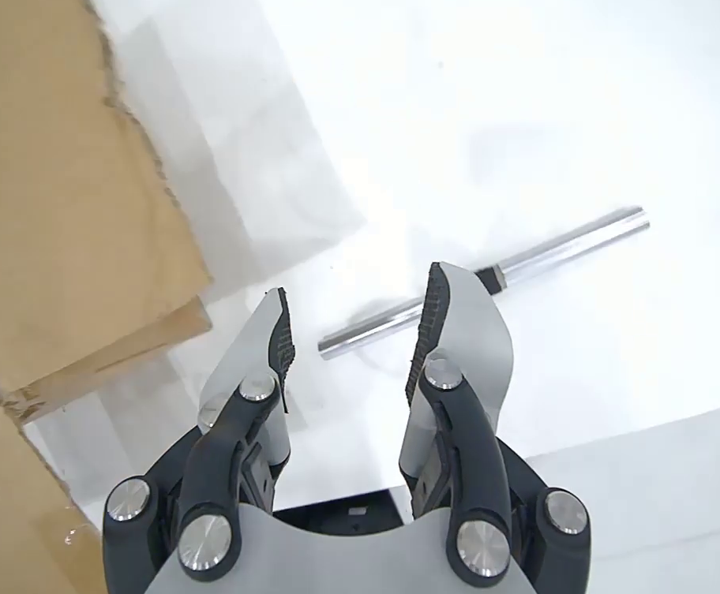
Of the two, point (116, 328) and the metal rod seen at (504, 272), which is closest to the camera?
Point (116, 328)
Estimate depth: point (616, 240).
About 231 mm
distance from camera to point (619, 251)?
About 235 mm
